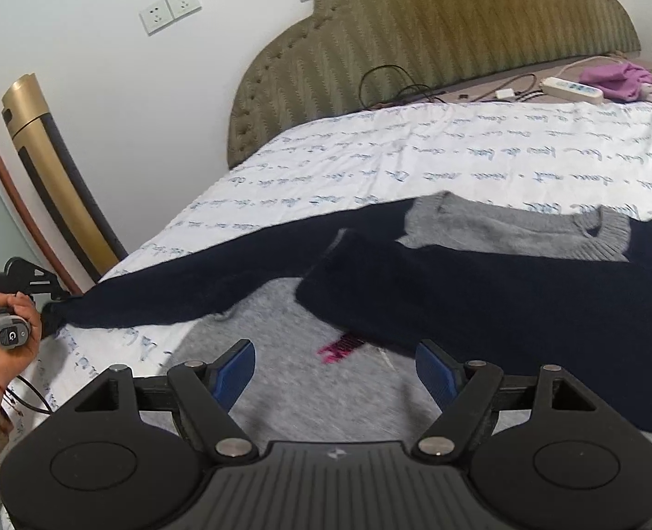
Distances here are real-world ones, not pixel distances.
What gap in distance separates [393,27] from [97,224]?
100.4 centimetres

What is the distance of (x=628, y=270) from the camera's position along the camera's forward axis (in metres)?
0.172

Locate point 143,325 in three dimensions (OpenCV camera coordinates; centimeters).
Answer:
(-20.3, 6.6, 34.1)

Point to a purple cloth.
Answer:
[617,78]

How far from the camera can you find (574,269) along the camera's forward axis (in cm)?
19.0

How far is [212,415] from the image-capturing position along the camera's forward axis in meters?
0.068

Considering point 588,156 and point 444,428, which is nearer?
point 444,428

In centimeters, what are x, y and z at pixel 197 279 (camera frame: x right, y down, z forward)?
(-14.4, 1.6, 37.0)

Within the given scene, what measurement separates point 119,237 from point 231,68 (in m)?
0.609

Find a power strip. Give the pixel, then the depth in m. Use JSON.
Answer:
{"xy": [571, 87], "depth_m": 0.600}

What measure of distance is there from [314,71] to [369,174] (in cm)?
59.7

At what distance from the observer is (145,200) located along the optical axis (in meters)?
0.941

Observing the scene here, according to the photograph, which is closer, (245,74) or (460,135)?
(460,135)

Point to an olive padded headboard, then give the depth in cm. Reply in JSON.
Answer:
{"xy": [433, 48], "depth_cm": 88.6}

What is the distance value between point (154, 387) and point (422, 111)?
645 mm

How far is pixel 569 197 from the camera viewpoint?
0.272 meters

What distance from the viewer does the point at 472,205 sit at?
0.310m

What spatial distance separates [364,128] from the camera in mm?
635

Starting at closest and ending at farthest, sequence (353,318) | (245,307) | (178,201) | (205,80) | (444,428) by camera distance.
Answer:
1. (444,428)
2. (353,318)
3. (245,307)
4. (205,80)
5. (178,201)

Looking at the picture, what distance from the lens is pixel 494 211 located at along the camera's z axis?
11.45 inches
